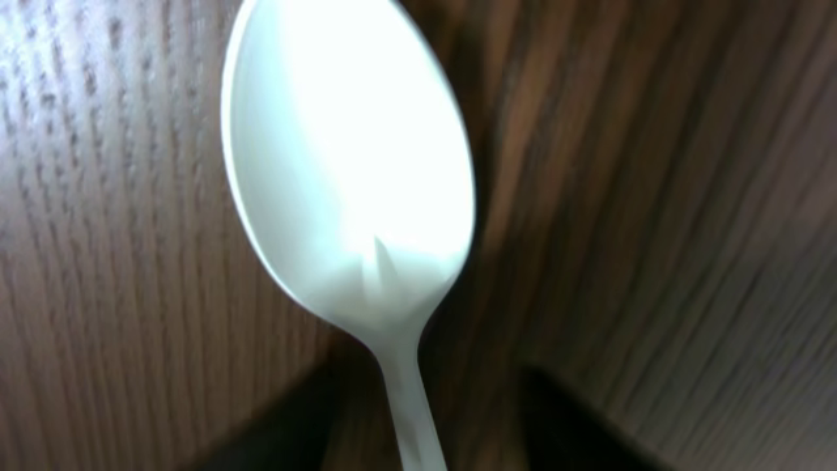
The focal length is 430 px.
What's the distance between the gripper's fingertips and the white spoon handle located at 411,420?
14 mm
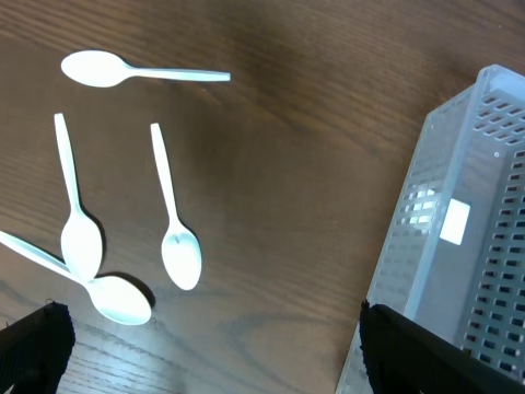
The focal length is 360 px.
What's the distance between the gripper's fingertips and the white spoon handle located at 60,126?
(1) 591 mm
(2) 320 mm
2
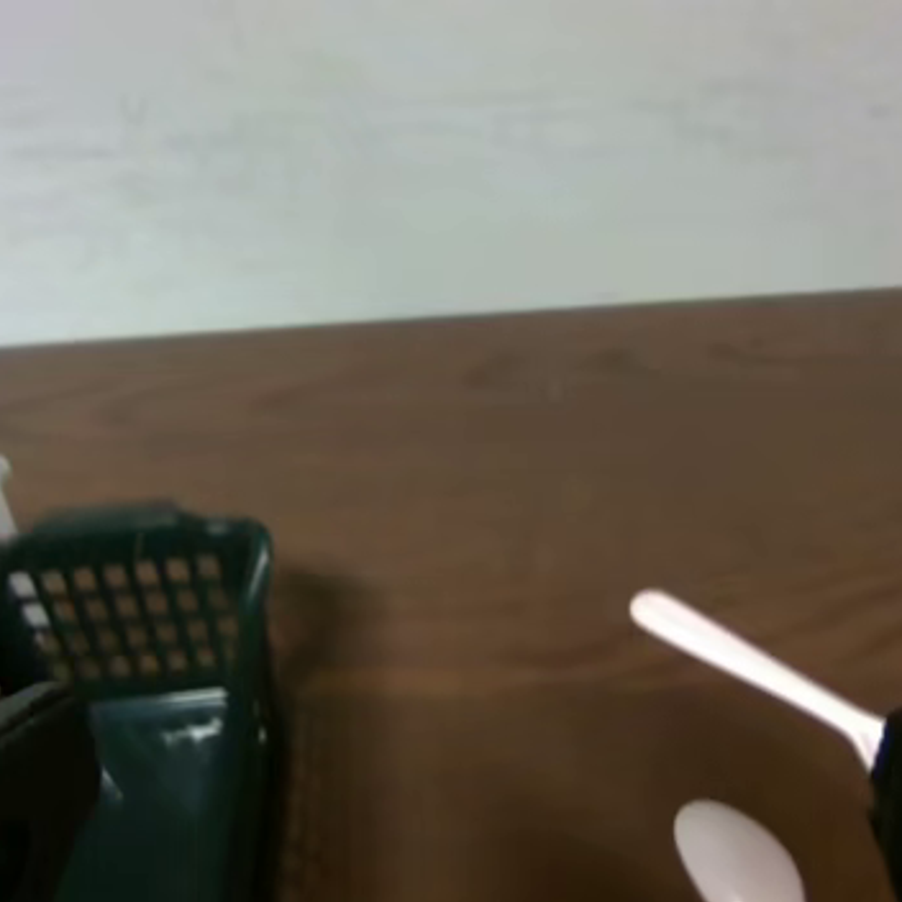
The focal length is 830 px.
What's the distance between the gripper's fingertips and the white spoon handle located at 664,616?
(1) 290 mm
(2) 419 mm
1
